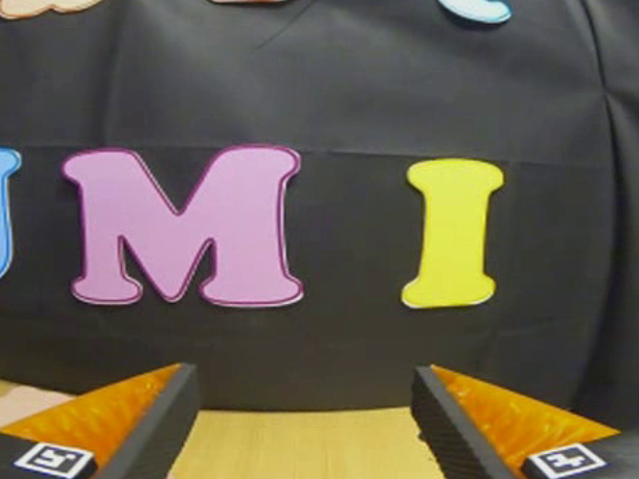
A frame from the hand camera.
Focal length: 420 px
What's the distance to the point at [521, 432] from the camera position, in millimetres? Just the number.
89
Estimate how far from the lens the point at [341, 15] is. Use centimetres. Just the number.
58.5
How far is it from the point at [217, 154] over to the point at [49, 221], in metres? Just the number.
0.306
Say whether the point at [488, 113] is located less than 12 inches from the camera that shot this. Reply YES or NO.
NO
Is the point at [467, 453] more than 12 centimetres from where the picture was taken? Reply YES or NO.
NO
